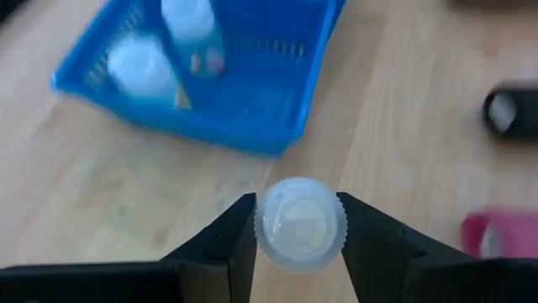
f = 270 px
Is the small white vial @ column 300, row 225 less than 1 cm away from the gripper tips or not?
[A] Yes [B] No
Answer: B
